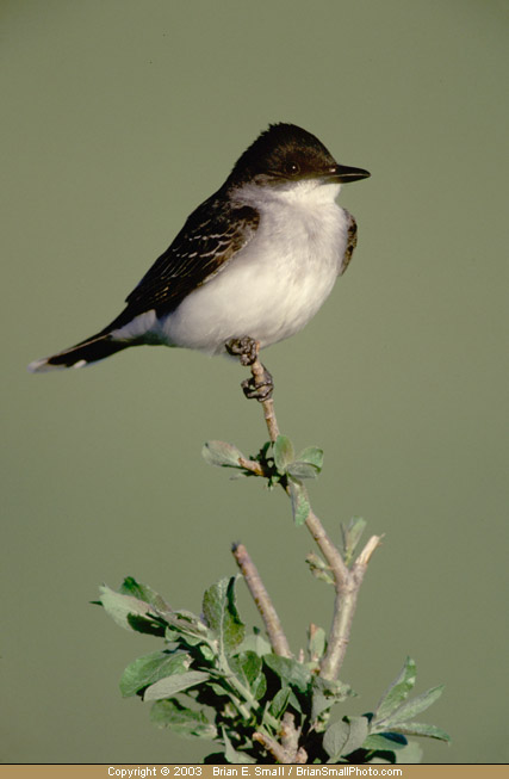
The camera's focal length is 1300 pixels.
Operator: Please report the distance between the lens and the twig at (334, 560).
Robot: 612 mm
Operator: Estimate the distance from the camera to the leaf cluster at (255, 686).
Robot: 584 mm
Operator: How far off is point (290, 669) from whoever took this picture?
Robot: 583 mm
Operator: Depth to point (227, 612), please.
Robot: 577 mm
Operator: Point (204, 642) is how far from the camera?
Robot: 574 mm
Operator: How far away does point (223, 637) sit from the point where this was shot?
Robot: 576 mm
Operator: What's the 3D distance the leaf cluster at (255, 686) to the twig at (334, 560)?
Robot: 71 mm
